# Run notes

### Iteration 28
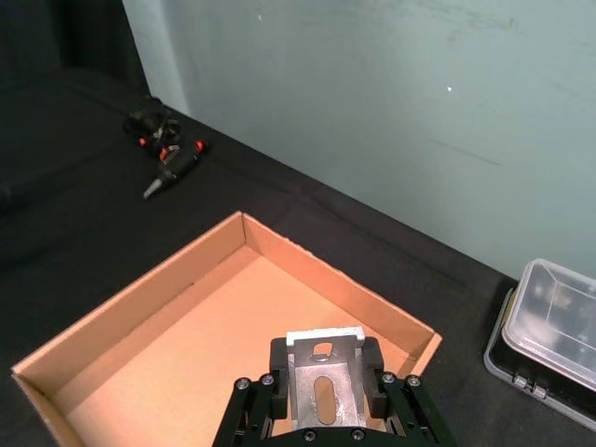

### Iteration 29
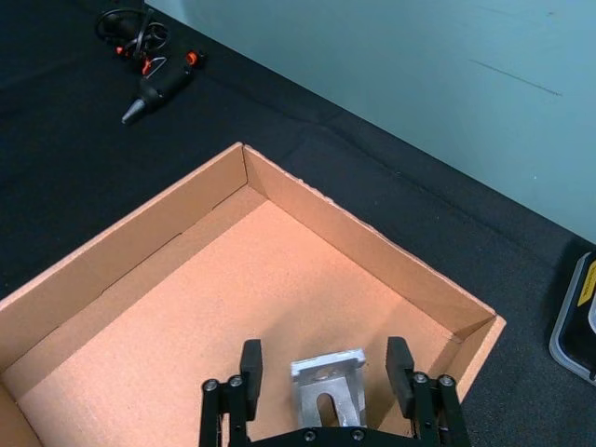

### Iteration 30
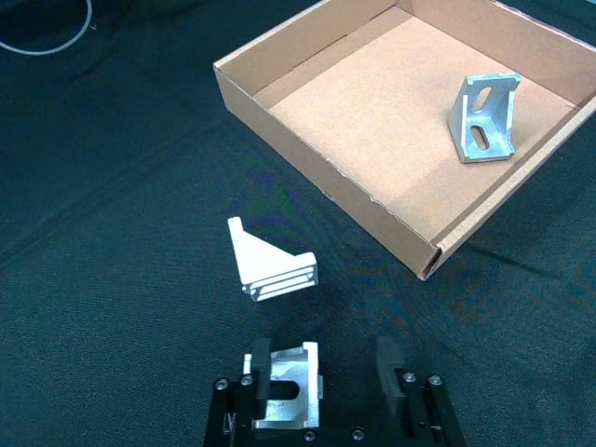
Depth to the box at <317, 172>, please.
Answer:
23.7 centimeters or so.
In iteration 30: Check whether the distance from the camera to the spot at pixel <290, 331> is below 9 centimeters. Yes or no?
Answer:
No
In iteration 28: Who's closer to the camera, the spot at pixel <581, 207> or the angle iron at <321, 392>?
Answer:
The angle iron at <321, 392> is nearer.
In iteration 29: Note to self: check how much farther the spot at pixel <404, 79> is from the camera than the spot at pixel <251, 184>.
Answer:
by 31.2 centimeters
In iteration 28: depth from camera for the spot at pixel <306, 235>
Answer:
It's roughly 37.8 centimeters from the lens.
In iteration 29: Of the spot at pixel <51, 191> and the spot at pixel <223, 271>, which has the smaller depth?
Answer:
Closer: the spot at pixel <223, 271>
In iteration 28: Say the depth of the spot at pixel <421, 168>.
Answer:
Looks like 65.7 centimeters.
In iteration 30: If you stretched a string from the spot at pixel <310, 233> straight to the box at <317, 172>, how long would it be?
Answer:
Somewhere around 3.9 centimeters.
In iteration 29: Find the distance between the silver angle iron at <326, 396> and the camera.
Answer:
Maybe 19.7 centimeters.
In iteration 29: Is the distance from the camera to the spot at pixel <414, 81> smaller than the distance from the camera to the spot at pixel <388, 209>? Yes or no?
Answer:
No
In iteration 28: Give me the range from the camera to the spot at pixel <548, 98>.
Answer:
Depth: 47.1 centimeters.
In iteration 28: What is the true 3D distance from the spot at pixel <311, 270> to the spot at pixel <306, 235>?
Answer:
Somewhere around 7.0 centimeters.
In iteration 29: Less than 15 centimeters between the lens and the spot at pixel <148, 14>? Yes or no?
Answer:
No
